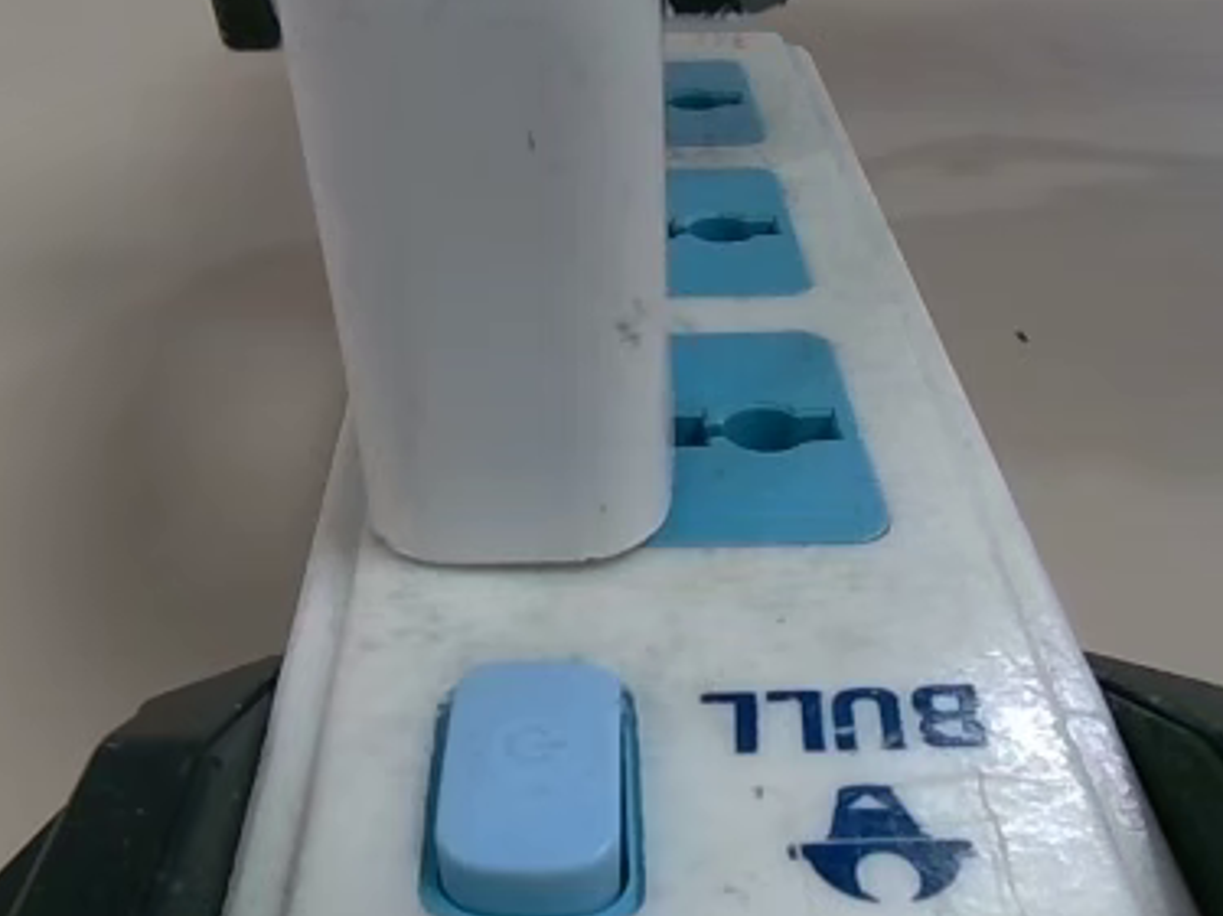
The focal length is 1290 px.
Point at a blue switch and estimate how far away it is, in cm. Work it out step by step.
Location: (536, 793)
Edge pixels: (432, 793), (631, 793)
Apparent size = 631 - 432 = 199 px
Actual size ≈ 1.1 cm
Depth = focal length · actual size / apparent size = 1290 · 1.1 / 199 = 7.1 cm
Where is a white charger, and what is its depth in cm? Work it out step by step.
Location: (477, 180)
Edge pixels: (311, 193), (663, 189)
Apparent size = √((663 - 311)² + (193 - 189)²) = 352 px
Actual size ≈ 2.1 cm
Depth = focal length · actual size / apparent size = 1290 · 2.1 / 352 = 7.7 cm
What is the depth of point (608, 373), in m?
0.08
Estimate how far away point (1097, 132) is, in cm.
23.4
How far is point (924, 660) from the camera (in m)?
0.09
